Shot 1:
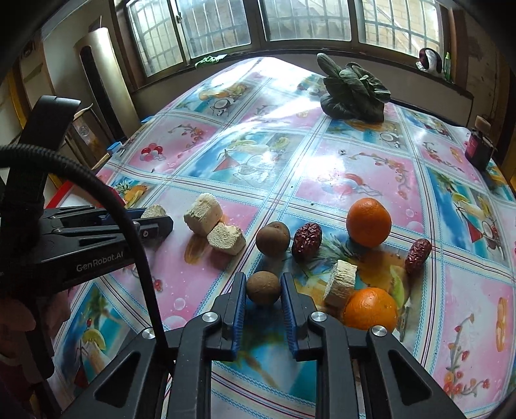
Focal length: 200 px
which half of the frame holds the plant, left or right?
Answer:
right
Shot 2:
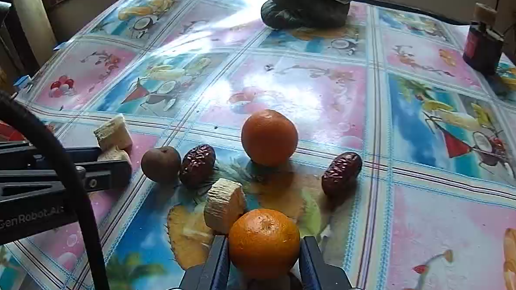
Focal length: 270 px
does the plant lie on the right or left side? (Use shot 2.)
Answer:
left
